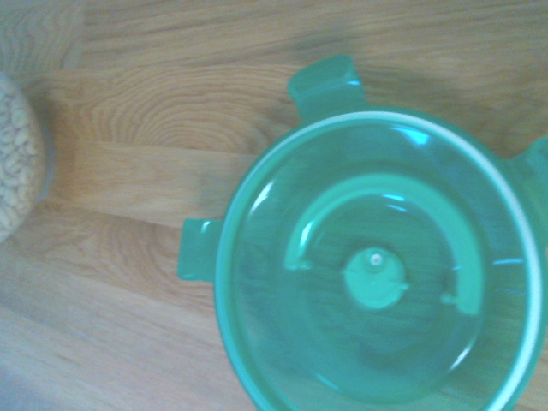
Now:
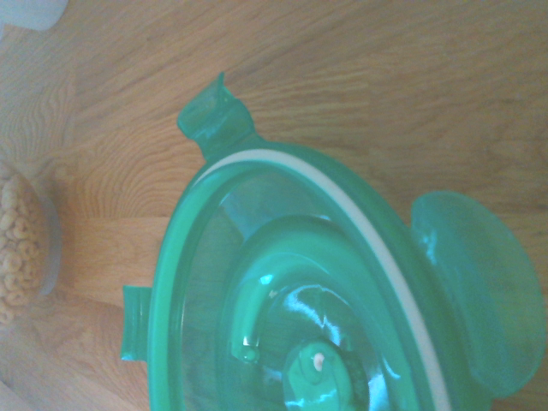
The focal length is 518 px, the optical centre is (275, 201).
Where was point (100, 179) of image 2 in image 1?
[114, 108]
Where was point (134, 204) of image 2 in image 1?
[157, 135]
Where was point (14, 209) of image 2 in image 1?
[27, 127]
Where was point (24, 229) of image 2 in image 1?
[35, 146]
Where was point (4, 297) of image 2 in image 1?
[15, 206]
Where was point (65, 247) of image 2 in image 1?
[61, 164]
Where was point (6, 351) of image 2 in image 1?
out of view
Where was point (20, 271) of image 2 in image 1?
[31, 183]
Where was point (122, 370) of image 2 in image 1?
[134, 270]
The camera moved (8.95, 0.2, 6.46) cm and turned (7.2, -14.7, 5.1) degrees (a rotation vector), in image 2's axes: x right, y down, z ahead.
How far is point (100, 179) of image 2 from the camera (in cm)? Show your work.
Same point in image 1: (114, 108)
Lens distortion: small
With the camera's turn undone = (114, 108) rotated by (-7.2, 14.7, -5.1) degrees = (249, 185)
Parallax in x = 249 - 100 = 149 px
Pixels from centre = 249 - 275 = -26 px
Depth = (focal length * move right - pixels from centre * move ahead) / parallax = (518 * 8.95 - (-26) * 6.46) / 149 = (4636.1 - (-167.96)) / 149 = 4804.06 / 149 = 32.2 cm
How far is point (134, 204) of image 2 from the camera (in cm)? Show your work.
Same point in image 1: (157, 135)
Lens distortion: small
With the camera's turn undone = (157, 135) rotated by (-7.2, 14.7, -5.1) degrees = (290, 206)
Parallax in x = 290 - 134 = 156 px
Pixels from centre = 290 - 275 = 15 px
Depth = (focal length * move right - pixels from centre * move ahead) / parallax = (518 * 8.95 - 15 * 6.46) / 156 = (4636.1 - 96.9) / 156 = 4539.2 / 156 = 29.1 cm
